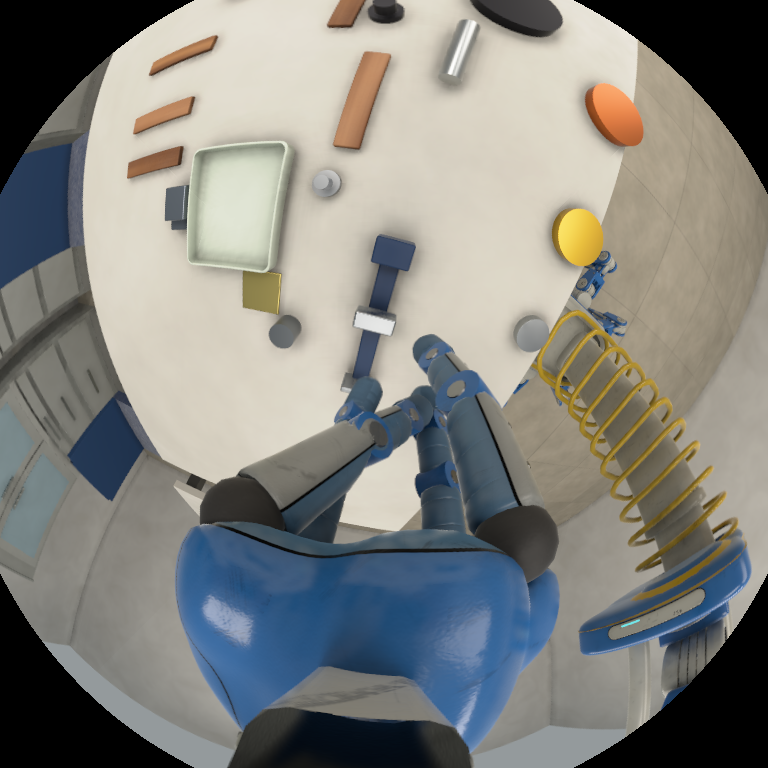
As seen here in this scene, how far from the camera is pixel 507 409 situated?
4.273 ft

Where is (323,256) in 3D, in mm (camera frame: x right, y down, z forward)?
(-63, -132, 240)

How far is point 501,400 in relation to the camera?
0.34 meters

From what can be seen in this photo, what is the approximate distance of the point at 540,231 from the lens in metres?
0.20

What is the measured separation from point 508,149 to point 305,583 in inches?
12.16

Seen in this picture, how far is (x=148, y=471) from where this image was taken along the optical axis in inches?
84.44

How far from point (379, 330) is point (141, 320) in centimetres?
41.7

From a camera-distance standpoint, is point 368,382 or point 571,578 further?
point 571,578

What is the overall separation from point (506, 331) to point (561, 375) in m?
0.53

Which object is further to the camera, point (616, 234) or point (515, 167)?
point (616, 234)

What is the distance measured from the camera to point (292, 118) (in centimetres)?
14.3

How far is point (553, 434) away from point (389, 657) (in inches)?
71.01

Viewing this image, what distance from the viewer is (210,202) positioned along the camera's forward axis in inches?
7.58

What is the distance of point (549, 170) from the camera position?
15.5 cm

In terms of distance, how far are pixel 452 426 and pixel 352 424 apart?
31mm

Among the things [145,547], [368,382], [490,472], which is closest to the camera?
[490,472]

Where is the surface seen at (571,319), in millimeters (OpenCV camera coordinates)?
(616, -212, 674)

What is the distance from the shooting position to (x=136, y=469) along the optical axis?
2057 millimetres

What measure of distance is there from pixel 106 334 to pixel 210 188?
1.426ft

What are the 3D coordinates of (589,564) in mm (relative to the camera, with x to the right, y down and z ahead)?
(2358, 2071, 1759)

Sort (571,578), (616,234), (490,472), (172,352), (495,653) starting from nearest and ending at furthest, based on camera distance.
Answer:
(495,653)
(490,472)
(172,352)
(616,234)
(571,578)

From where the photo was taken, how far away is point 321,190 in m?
0.19

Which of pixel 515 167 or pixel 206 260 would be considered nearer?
pixel 515 167
